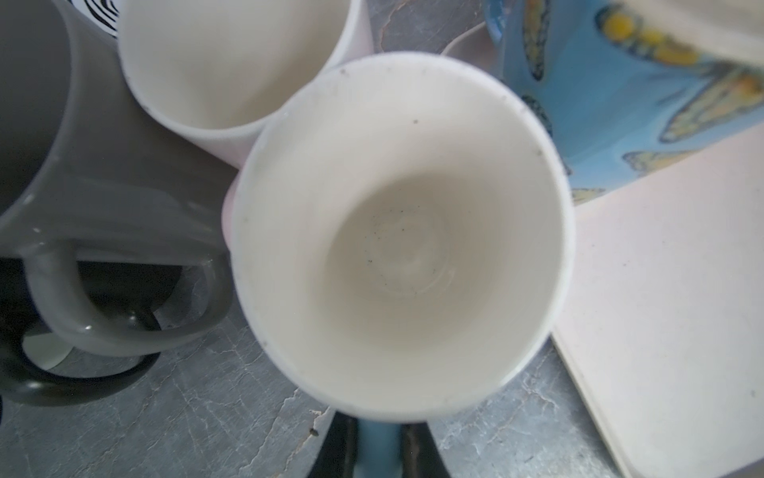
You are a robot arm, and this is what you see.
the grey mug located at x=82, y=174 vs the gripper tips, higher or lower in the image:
higher
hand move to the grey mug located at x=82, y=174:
8.4 cm left, 7.0 cm up, 1.6 cm forward
